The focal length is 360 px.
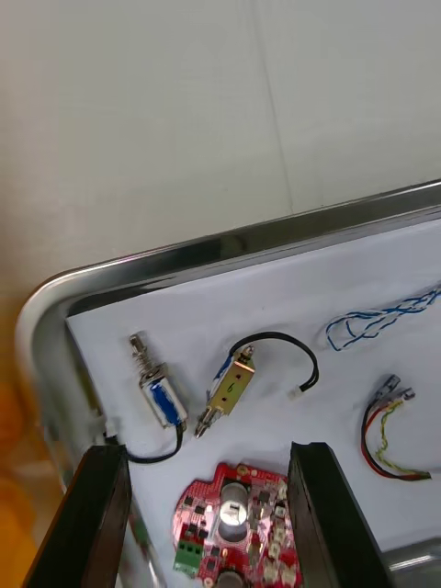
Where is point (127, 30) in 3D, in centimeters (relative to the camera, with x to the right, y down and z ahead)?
(-3.9, -11.9, 16.7)

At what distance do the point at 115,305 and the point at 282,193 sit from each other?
0.10 meters

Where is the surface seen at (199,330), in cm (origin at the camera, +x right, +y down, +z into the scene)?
(-0.6, 2.4, 19.6)

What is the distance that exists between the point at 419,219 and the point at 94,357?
191 millimetres

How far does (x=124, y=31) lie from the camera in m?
0.17

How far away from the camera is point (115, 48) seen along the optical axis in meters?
0.17

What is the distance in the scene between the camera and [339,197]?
19.0cm

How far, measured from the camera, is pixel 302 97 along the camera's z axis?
0.18 m

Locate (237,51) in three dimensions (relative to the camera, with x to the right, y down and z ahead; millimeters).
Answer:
(12, -112, 172)

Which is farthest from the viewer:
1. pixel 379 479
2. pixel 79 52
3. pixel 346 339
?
pixel 379 479

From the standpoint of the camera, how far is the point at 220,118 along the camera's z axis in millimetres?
178

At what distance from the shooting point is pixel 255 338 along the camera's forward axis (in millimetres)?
199

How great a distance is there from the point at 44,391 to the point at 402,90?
0.23m

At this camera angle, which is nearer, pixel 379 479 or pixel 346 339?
pixel 346 339

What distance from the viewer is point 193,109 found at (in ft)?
0.58

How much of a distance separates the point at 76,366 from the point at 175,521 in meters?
0.12

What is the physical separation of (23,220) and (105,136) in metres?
0.06

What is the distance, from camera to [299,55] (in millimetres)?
175

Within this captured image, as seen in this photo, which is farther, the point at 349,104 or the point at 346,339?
the point at 346,339

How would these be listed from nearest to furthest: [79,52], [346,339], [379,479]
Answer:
[79,52], [346,339], [379,479]

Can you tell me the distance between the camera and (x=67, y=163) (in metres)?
0.18

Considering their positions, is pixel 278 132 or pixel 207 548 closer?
pixel 278 132

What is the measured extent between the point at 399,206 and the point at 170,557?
24.4cm
